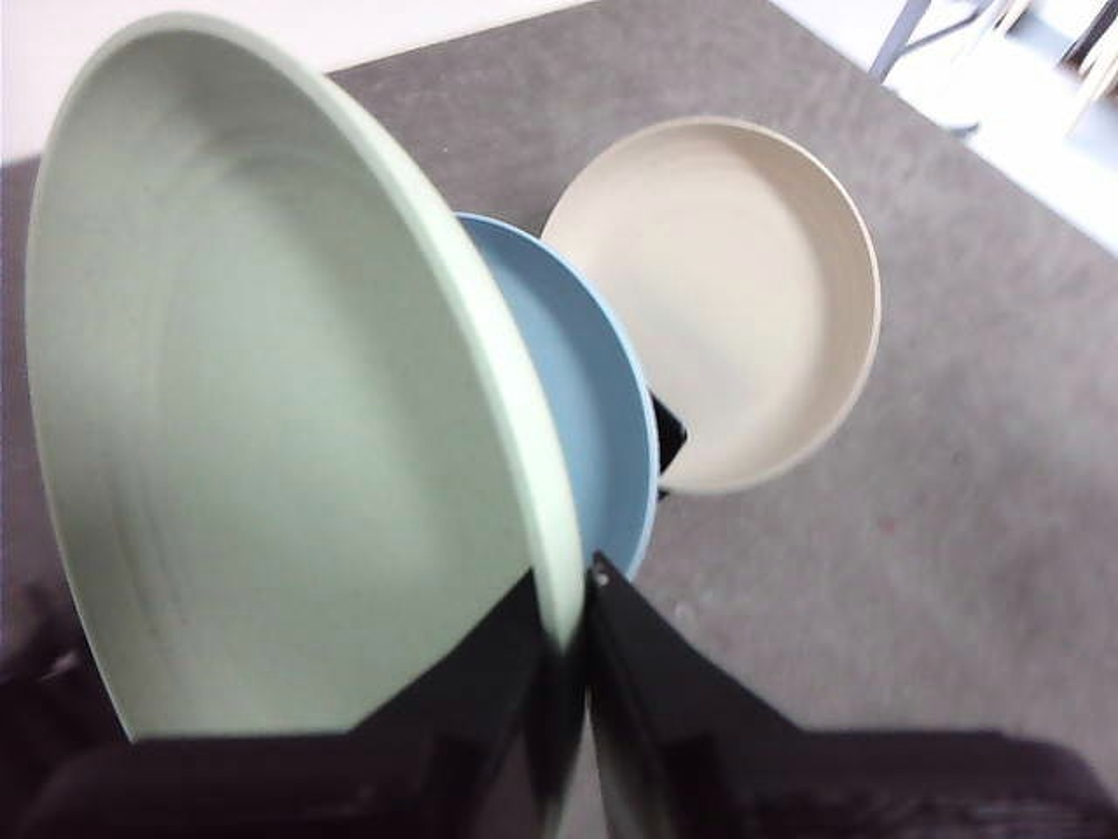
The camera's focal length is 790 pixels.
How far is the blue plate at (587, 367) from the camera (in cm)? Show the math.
Actual span ≈ 12.9 cm
Edges: (528, 235), (644, 548)
Span in pixels = √((644 − 528)² + (548 − 235)²) = 334 px
Distance from the camera = focal length × actual span / span in pixels = 790 × 12.9 / 334 = 30.5 cm
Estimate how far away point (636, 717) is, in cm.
8.2
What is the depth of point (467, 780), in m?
0.07
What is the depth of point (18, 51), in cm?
46.1
